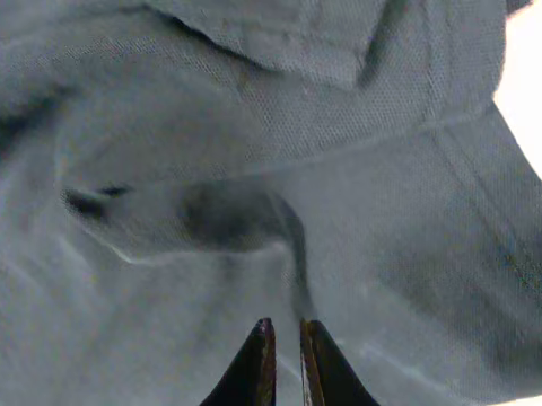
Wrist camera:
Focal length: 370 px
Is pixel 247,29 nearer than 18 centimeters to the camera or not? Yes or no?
yes
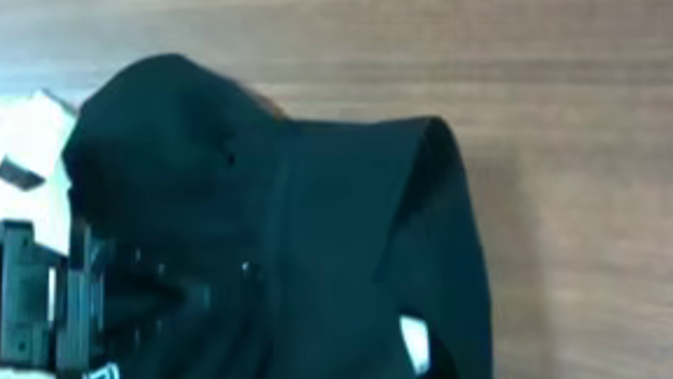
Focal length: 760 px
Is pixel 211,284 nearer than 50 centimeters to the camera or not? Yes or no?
yes
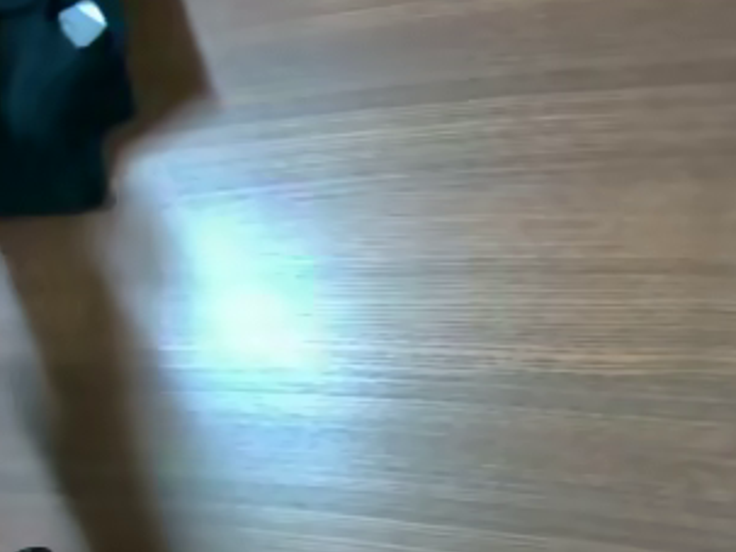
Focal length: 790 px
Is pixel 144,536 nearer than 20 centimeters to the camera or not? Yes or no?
no
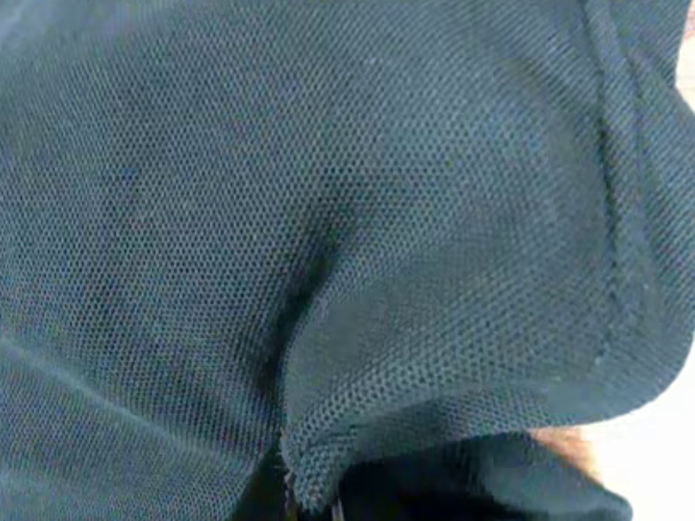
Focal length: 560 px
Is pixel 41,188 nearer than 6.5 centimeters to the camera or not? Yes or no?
no
